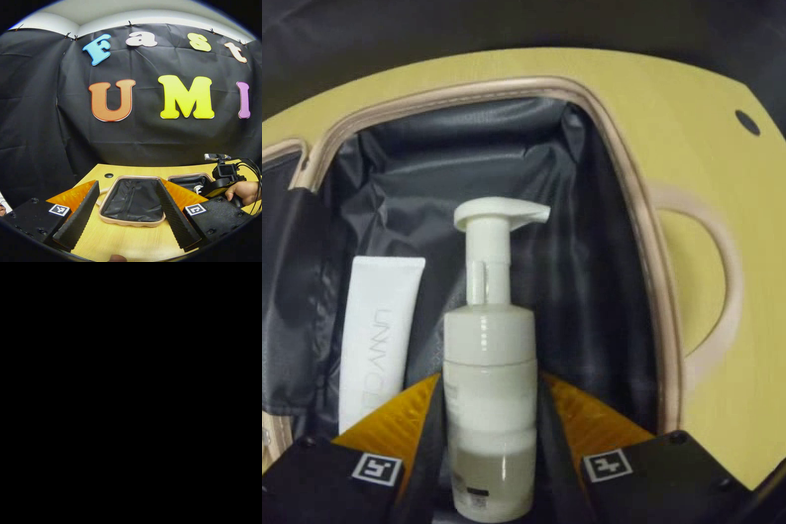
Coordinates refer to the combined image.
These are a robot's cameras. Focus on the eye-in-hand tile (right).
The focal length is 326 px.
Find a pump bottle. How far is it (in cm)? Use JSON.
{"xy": [490, 389], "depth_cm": 10.7}
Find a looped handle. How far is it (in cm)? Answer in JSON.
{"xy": [711, 291], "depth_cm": 24.2}
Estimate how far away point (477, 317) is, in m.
0.115
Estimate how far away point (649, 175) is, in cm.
29.7
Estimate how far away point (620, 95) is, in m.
0.344
